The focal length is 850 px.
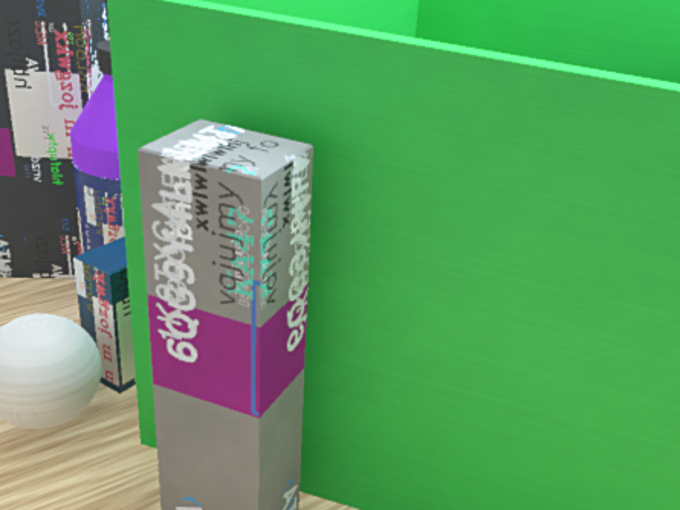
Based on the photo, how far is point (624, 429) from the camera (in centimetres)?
32.6

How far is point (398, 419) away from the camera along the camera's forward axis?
14.41 inches

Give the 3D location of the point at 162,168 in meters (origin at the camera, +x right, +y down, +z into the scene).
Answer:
(-0.060, -0.029, 0.295)

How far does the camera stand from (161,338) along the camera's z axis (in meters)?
0.329

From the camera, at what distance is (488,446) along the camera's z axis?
0.354 metres

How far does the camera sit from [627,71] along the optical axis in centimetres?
64.1

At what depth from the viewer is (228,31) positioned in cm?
31.9

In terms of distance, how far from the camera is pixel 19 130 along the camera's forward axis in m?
0.525

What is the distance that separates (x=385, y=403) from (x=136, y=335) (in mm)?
122

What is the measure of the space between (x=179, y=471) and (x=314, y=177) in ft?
0.442

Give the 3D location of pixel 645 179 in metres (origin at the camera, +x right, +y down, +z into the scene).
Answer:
(0.105, -0.026, 0.282)

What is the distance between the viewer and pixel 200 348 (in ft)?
1.059

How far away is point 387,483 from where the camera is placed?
384 millimetres

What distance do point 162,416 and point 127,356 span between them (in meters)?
0.123

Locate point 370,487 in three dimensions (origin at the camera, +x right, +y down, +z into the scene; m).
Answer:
(0.014, 0.108, 0.389)
